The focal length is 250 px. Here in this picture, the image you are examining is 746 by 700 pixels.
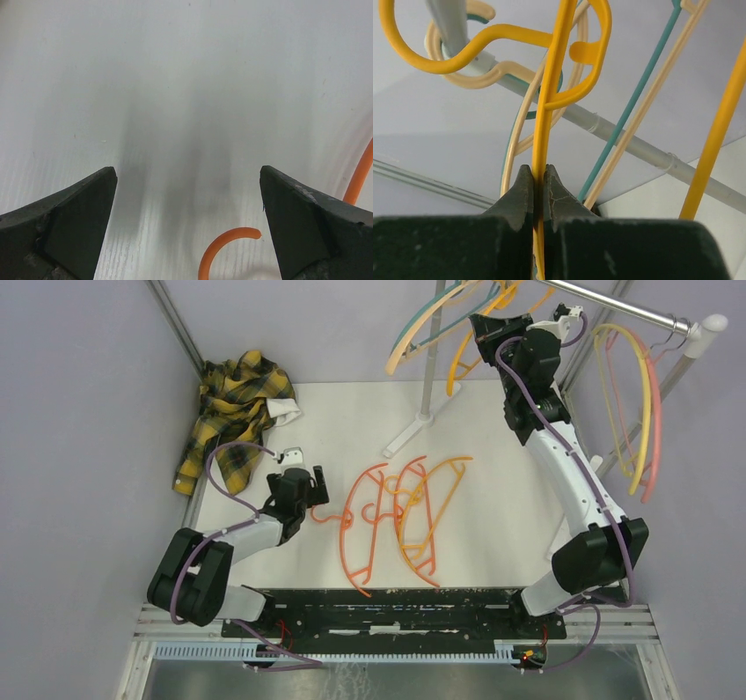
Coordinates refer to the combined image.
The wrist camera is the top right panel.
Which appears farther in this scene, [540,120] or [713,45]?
[713,45]

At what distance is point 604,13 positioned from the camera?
123 millimetres

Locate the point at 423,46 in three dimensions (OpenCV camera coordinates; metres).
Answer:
(-0.239, -0.164, 0.427)

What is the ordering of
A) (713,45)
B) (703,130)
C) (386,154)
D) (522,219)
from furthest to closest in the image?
(386,154)
(703,130)
(713,45)
(522,219)

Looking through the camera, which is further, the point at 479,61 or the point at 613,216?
the point at 613,216

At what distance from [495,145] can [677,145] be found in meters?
0.436

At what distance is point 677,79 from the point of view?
17.63 inches

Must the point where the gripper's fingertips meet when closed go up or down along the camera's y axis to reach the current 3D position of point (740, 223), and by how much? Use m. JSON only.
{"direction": "down", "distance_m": 0.131}

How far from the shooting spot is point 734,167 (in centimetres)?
52.0

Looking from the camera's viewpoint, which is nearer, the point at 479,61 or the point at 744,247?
the point at 479,61

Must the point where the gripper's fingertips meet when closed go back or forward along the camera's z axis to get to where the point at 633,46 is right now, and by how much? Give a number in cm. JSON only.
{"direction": "forward", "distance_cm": 25.8}

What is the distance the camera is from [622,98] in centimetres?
49.4

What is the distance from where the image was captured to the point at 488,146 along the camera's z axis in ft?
2.143

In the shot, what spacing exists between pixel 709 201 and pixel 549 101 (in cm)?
53.7

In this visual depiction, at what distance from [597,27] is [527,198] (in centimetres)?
35.7

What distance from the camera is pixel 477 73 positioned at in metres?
0.240

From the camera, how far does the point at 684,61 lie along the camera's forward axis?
1.379 ft

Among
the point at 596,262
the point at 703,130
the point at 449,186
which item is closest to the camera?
the point at 596,262

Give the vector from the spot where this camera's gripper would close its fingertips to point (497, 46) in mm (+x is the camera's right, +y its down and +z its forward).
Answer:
(-94, -179, 278)

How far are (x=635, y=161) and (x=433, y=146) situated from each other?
54.1 centimetres

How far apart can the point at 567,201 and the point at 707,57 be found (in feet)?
1.383

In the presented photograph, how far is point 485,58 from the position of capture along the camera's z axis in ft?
0.789

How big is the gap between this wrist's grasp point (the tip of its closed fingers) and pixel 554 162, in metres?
0.542

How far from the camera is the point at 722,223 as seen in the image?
49.7 cm

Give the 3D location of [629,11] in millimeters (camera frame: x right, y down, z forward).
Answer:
(99, -183, 364)

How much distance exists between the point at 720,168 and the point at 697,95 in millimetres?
180

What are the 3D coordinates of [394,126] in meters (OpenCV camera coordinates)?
(-0.427, -0.035, 0.621)
